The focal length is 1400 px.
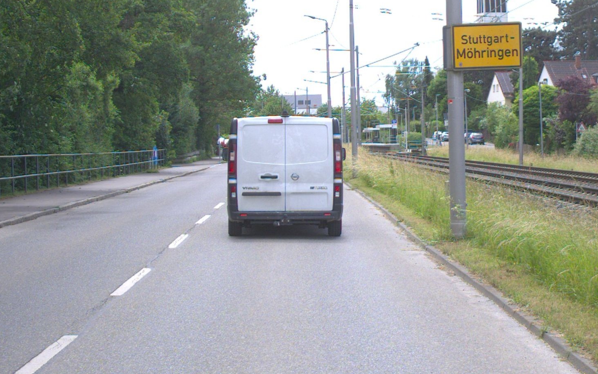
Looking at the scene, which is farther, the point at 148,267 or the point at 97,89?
the point at 97,89

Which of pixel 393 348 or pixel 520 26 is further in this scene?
pixel 520 26

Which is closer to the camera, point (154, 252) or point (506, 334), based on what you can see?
point (506, 334)

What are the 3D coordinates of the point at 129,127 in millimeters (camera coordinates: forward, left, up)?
(72946, 8805, 3095)

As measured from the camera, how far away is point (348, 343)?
1065 cm

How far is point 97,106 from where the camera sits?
5467 cm

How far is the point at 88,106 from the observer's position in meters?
52.7

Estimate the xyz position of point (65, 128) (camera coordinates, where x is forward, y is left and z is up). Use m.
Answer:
(47.32, 7.88, 1.95)

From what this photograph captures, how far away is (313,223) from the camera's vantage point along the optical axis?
2135 centimetres

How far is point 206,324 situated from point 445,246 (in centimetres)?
831

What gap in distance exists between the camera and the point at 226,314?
494 inches

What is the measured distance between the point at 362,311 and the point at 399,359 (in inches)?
113

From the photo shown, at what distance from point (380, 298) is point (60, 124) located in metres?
34.6

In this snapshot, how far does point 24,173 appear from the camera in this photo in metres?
40.3

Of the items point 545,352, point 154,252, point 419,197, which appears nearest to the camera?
point 545,352

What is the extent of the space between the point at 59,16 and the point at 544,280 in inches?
948

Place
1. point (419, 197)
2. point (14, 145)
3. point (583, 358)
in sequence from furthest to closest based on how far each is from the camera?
point (14, 145) > point (419, 197) > point (583, 358)

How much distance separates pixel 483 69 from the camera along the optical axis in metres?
19.8

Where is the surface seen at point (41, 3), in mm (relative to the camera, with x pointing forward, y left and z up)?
(38033, 6989, 4945)

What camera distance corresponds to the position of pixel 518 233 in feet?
53.9

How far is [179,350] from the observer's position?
10400mm

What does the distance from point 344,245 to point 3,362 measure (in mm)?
11368

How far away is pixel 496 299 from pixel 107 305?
3.79 meters
